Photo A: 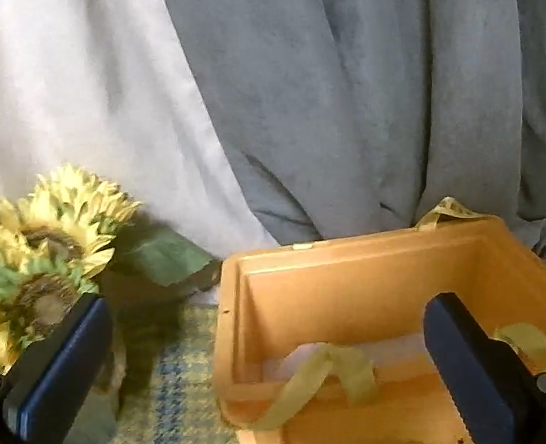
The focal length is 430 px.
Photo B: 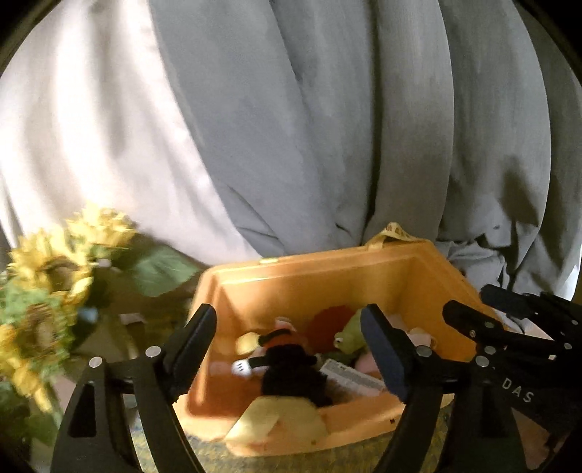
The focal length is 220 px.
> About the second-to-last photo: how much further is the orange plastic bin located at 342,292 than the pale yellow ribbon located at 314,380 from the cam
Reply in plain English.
180 mm, approximately.
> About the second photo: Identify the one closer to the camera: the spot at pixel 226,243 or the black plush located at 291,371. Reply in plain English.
The black plush located at 291,371 is the nearer one.
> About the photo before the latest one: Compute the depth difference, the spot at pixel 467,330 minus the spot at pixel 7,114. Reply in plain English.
Depth difference is -274 mm.
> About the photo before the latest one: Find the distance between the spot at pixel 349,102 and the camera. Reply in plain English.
372 mm.
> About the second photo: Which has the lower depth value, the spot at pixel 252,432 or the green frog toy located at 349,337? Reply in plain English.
That would be the spot at pixel 252,432.
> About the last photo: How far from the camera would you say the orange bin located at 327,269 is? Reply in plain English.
260 mm from the camera.
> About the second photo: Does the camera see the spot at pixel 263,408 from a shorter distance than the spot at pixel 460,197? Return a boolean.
True
